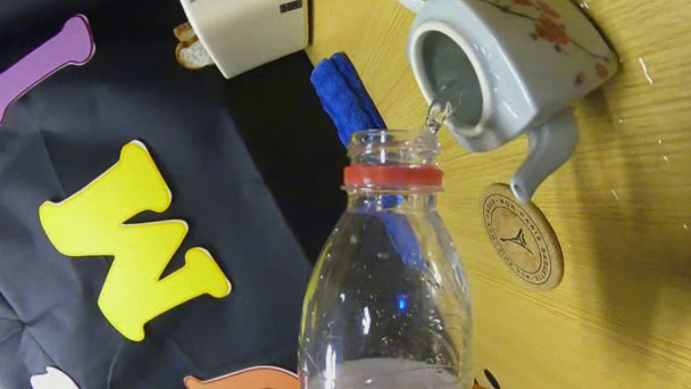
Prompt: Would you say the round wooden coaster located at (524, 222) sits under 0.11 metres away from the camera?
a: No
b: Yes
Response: a

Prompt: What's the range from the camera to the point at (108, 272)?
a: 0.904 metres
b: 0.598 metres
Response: b

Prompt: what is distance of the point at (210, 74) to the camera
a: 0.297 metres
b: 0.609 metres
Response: b

